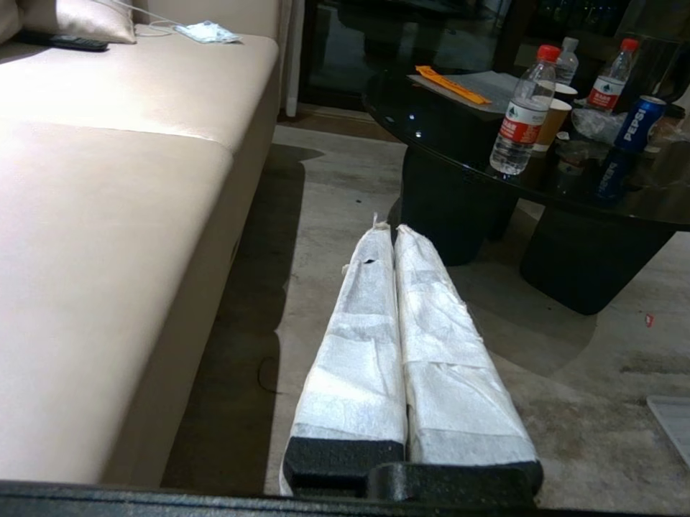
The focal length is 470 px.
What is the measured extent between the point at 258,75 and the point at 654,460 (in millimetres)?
1181

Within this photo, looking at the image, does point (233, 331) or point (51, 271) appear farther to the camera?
point (233, 331)

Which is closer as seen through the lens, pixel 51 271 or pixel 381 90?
pixel 51 271

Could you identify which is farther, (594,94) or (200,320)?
(594,94)

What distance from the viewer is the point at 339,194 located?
1.594 meters

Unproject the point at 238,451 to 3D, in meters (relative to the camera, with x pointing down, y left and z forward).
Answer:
(0.332, 0.183, 0.792)

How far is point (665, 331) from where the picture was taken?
1.252 meters

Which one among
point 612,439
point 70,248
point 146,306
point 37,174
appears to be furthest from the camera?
point 612,439

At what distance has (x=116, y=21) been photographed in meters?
1.120

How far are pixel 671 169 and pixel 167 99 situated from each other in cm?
106.9

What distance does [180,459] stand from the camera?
764mm

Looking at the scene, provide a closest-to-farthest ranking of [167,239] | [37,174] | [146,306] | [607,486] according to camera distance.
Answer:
1. [146,306]
2. [167,239]
3. [37,174]
4. [607,486]

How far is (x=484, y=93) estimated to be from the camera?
127.7 cm

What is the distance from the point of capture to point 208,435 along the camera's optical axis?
0.808 meters

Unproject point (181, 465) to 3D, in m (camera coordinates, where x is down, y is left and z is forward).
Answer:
(0.341, 0.269, 0.756)

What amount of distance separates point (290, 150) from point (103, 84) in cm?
96.7

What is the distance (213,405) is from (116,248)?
0.459 m

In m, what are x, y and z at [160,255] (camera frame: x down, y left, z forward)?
(-0.002, 0.201, 0.507)

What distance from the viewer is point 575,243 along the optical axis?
1189 millimetres

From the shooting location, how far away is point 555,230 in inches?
47.87

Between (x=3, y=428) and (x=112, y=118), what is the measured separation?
2.068ft

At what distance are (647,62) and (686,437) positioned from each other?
0.858 m

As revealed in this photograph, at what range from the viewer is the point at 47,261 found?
1.519ft
